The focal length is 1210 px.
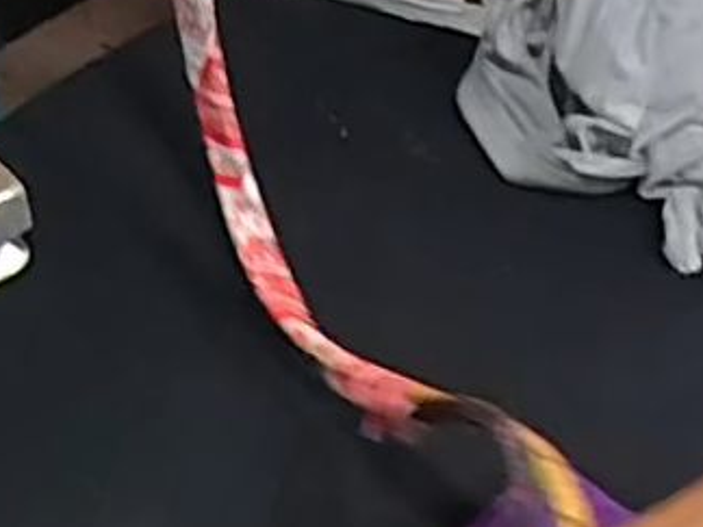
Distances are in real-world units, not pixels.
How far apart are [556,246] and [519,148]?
4.16 inches

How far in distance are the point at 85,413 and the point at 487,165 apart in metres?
0.394

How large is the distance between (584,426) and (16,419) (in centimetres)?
53.8

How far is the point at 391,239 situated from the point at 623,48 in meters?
0.260

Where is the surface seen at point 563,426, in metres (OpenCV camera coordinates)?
(0.199, 0.154, 1.156)

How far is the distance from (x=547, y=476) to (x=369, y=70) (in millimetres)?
598

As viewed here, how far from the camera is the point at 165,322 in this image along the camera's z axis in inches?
37.79

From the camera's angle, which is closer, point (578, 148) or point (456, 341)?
point (578, 148)

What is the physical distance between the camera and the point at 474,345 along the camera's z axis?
1138 mm

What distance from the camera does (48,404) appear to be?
911 mm

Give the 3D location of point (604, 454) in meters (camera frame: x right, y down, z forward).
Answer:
(0.238, 0.180, 1.158)

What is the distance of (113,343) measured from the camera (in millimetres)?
944

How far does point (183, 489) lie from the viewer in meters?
0.889

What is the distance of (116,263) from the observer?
0.971m

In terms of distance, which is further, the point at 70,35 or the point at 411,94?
the point at 70,35

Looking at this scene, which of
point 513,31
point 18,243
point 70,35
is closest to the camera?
point 18,243

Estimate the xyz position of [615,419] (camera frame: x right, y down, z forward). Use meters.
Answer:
(0.245, 0.145, 1.143)

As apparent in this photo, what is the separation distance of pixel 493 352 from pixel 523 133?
22.9cm

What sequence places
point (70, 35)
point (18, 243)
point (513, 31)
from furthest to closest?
point (70, 35) → point (513, 31) → point (18, 243)

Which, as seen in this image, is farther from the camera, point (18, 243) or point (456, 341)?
point (456, 341)

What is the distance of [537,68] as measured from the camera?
3.361 feet

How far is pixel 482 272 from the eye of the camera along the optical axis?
3.597ft

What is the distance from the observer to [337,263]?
1.117m
